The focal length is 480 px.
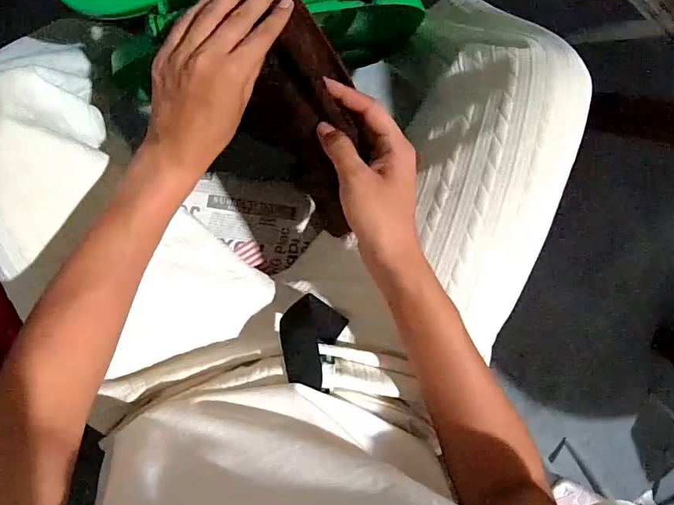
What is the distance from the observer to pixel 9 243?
36.1cm

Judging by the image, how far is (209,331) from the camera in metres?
0.452

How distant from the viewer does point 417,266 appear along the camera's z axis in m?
0.379

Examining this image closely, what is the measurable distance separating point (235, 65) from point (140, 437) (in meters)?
0.312

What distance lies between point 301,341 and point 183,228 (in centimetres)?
16.6

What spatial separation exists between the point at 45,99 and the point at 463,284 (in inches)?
17.59

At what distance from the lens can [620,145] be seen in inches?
42.55

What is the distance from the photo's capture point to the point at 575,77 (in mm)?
417

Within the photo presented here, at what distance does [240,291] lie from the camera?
0.460 metres

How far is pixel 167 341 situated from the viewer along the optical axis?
444 mm

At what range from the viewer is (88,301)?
0.311 meters

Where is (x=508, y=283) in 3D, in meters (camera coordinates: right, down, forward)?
(0.180, 0.028, 0.478)

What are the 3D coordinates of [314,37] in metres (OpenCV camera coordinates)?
(-0.014, -0.189, 0.389)

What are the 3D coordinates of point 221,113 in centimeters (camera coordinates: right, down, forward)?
(-8.9, -11.4, 36.5)

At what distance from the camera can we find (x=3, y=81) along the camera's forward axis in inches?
13.94

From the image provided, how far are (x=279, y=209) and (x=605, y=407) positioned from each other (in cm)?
134.9
